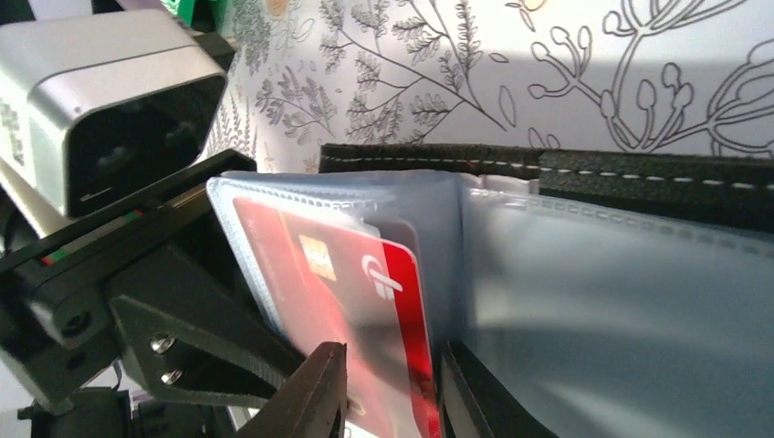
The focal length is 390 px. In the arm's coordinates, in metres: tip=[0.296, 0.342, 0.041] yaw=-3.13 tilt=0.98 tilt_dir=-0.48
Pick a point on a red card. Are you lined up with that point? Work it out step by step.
Red card: pixel (339, 273)
Going straight down, the gripper lands at: (396, 361)
Gap right in the picture ≈ -0.006 m
Gap up in the picture ≈ 0.022 m
Picture right, in the arm's axes = (cos(yaw), sin(yaw)) = (cos(-3.13), sin(-3.13)) = (-1.000, -0.012)
Picture up, in the arm's axes = (-sin(yaw), cos(yaw)) = (0.012, -1.000)
Move = gap right × picture right + gap up × picture up = -0.006 × (-1.000, -0.012) + 0.022 × (0.012, -1.000) = (0.006, -0.022) m
New position = tip + move = (0.296, 0.342) + (0.006, -0.022) = (0.302, 0.320) m
Distance to move = √(0.006² + (-0.022)²) = 0.023 m
Lined up (within 0.02 m)? 0.023 ≥ 0.02, so no
